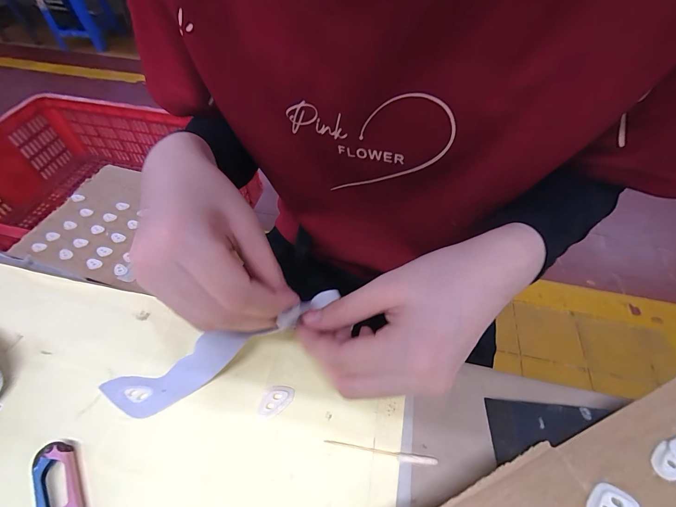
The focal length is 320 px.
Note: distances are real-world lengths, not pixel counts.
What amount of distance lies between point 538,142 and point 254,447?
26.7 cm

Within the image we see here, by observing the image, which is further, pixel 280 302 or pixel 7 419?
pixel 7 419

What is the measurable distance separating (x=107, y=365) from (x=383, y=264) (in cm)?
24.4

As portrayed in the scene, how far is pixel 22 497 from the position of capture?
0.18 metres

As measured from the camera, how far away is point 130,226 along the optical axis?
0.57 metres

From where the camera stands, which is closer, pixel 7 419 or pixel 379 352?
pixel 379 352

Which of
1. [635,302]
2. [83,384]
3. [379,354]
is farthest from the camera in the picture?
[635,302]

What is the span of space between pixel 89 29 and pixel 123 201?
224.4cm

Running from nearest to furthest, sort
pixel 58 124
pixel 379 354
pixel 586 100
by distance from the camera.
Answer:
1. pixel 379 354
2. pixel 586 100
3. pixel 58 124

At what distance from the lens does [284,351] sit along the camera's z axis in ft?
0.77

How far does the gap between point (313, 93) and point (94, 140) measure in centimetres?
95.6

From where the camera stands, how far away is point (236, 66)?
24.4cm

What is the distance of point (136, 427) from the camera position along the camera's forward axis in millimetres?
203

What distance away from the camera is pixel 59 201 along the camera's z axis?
861 millimetres

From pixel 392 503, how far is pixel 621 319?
1237mm

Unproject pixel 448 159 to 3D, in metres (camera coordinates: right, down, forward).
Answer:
(0.084, -0.071, 0.245)

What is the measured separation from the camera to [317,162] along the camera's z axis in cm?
30.0

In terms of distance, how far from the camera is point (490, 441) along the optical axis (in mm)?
203

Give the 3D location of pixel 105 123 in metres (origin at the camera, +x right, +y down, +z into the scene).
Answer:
(-0.609, -0.341, 0.844)

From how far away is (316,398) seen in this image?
0.21 m

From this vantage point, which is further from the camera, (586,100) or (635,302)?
(635,302)

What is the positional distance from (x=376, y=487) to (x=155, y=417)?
5.66 inches

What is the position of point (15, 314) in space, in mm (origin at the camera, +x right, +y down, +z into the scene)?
(-245, 46, 245)
